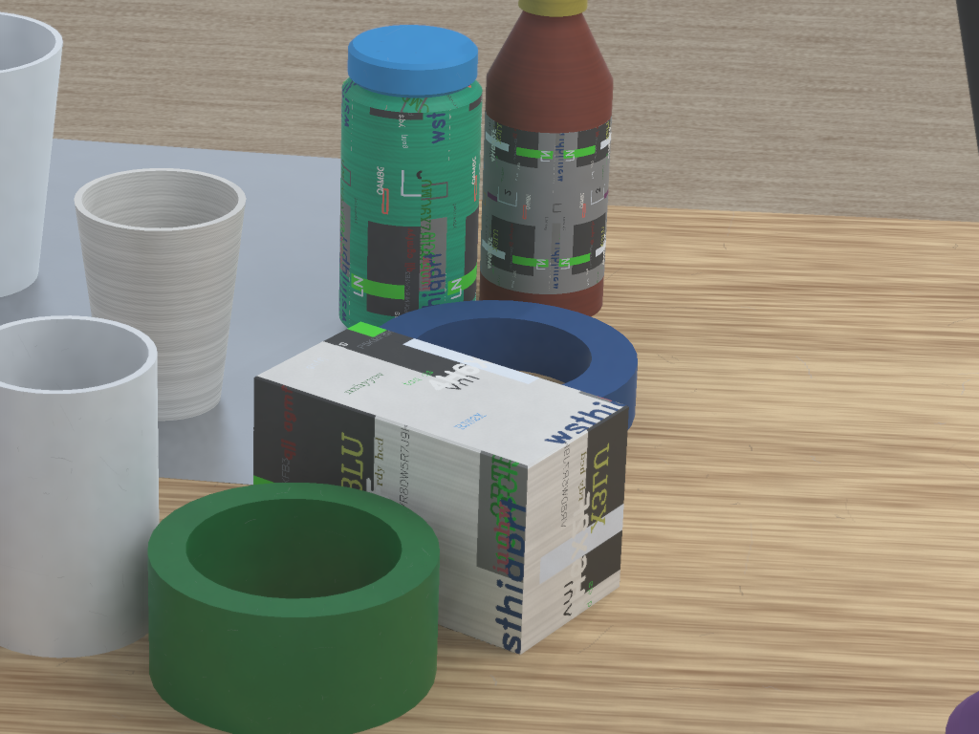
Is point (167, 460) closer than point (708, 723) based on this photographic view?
No

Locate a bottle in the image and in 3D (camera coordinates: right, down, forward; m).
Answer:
(547, 161), at (0.025, -0.089, 1.436)

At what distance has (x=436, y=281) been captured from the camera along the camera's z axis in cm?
142.2

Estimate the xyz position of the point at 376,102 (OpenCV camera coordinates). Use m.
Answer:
(-0.048, -0.111, 1.392)

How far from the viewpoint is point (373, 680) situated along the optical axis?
3.736 feet

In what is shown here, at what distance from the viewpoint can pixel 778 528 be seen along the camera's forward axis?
1294 millimetres

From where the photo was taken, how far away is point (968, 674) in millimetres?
1194

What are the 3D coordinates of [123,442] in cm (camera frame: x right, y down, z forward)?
(-12.8, 2.6, 116.0)

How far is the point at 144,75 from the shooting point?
4.54m

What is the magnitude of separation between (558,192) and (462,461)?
28.6 centimetres

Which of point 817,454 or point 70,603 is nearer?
point 70,603

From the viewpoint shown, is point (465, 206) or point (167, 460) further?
point (465, 206)

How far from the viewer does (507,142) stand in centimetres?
143.9

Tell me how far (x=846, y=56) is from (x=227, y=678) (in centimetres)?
365.8

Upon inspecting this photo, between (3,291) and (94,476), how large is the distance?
1.102 feet

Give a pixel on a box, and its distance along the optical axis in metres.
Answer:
(461, 469), 1.183 metres

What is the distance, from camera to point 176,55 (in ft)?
15.14

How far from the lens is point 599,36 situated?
4.75m

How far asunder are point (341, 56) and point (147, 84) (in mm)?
293
